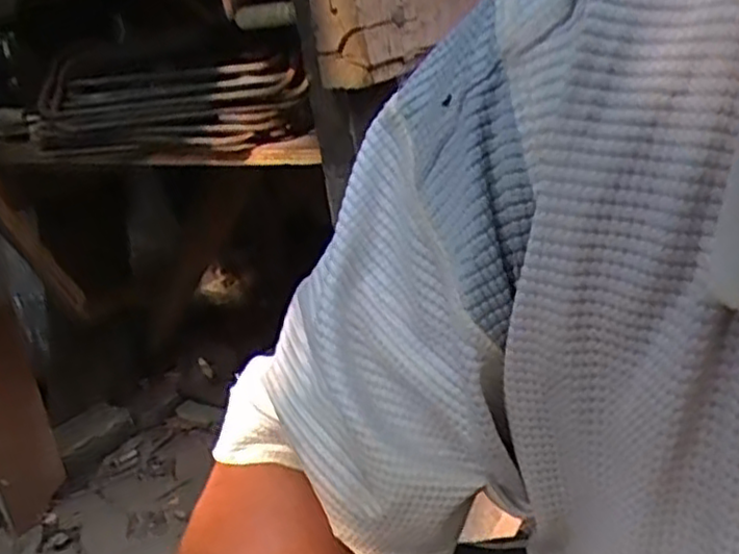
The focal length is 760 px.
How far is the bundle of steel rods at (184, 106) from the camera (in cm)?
65.7
